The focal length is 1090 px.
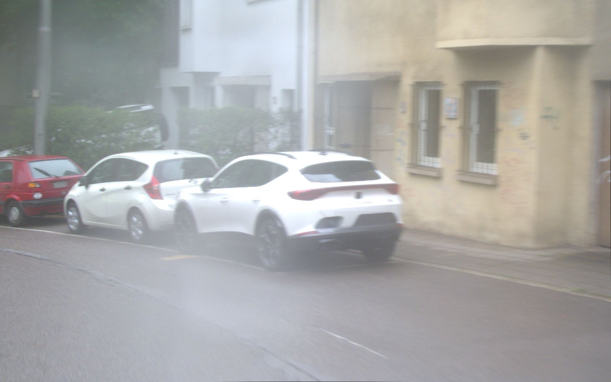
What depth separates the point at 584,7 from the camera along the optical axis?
46.7 ft

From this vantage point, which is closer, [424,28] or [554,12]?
[554,12]

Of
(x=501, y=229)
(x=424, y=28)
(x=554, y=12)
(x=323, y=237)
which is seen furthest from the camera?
(x=424, y=28)

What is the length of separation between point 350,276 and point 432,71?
17.5ft

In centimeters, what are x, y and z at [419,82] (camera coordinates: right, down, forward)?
(192, -171, 1798)

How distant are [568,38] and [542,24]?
1.36 ft

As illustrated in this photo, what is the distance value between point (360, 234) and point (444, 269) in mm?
1185

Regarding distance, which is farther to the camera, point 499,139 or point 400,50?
point 400,50

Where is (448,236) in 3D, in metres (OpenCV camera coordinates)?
(2.26, 0.76, 16.98)

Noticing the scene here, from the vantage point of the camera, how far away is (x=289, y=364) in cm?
823

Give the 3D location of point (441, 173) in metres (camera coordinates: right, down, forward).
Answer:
(2.18, -0.21, 17.24)

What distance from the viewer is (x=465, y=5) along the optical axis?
15.6 meters

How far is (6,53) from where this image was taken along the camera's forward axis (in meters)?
44.7

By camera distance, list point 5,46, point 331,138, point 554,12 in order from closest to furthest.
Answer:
1. point 554,12
2. point 331,138
3. point 5,46

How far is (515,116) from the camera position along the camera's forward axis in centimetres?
1526

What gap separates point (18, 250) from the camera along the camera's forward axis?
58.8ft

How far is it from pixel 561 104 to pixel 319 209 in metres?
3.68

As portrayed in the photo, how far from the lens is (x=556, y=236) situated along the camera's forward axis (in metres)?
14.7

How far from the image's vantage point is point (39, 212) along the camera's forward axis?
2167 centimetres

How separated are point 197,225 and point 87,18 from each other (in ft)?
64.3

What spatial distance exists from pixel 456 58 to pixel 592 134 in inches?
117

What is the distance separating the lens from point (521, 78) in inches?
594
